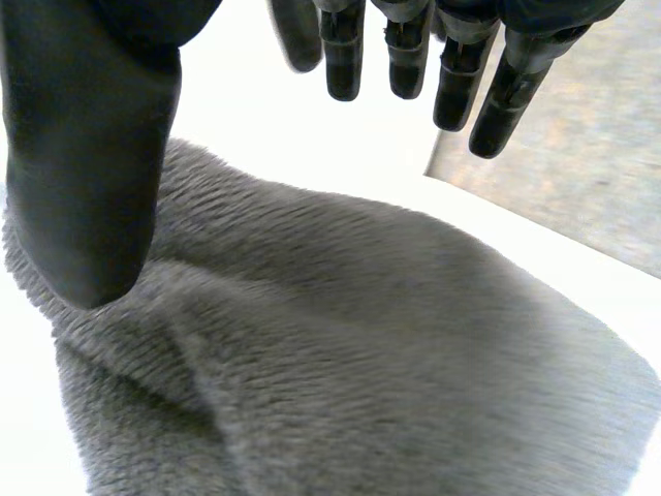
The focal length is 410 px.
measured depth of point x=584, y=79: 26.0in
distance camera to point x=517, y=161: 29.8in
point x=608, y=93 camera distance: 24.7in
